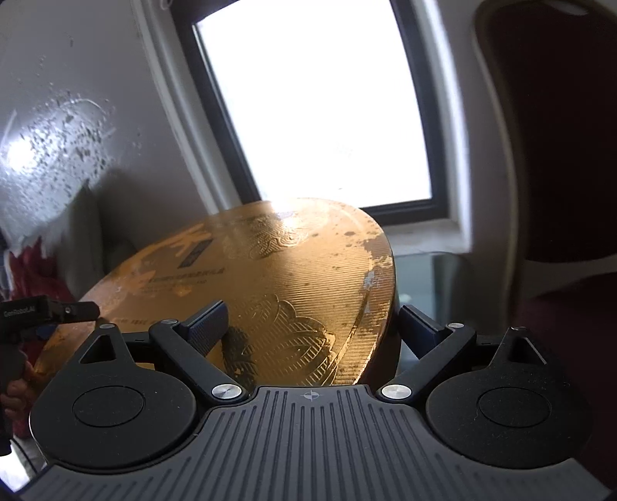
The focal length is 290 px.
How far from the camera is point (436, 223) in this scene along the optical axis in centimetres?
60.0

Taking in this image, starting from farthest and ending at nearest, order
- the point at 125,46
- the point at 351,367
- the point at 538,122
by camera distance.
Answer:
the point at 125,46
the point at 538,122
the point at 351,367

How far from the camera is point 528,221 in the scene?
33.3cm

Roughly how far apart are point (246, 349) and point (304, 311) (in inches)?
1.24

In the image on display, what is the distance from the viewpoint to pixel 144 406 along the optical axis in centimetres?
4.8

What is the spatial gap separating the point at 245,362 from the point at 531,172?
1.343 ft

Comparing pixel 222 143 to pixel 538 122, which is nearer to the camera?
pixel 538 122

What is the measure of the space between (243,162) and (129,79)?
0.341 metres

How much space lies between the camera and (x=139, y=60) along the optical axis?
16.44 inches

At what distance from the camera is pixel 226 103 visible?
0.549 meters

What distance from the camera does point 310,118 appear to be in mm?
534

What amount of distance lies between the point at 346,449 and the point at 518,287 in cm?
48.4

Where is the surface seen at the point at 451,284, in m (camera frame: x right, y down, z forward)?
(0.247, 0.058, 0.477)

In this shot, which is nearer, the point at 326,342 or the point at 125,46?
the point at 326,342

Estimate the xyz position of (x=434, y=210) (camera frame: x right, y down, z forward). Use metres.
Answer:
(0.259, -0.092, 0.586)

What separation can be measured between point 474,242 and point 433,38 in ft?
1.322

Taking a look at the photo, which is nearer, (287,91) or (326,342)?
(326,342)

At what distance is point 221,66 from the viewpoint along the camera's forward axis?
0.506 meters

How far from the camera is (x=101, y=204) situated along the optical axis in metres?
0.682

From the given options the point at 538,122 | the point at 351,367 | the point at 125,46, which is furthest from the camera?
the point at 125,46

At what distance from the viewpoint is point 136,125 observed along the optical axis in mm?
510

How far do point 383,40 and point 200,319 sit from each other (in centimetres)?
54.3

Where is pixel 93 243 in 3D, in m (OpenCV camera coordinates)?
(-0.582, -0.023, 0.594)
